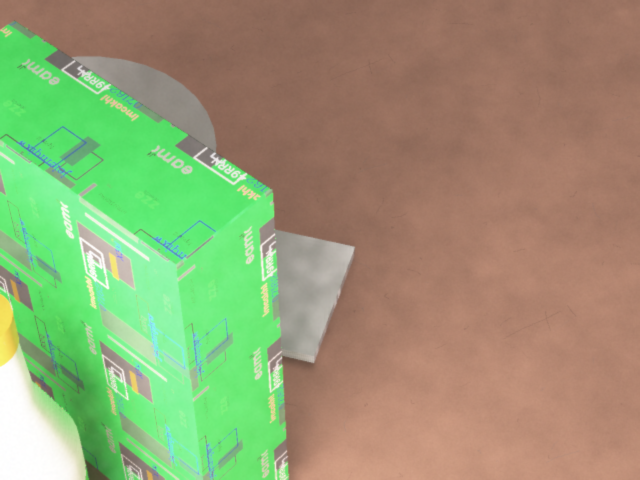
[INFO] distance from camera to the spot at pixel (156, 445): 795 mm
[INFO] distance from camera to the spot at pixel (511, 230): 986 mm
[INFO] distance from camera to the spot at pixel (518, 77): 1073 mm
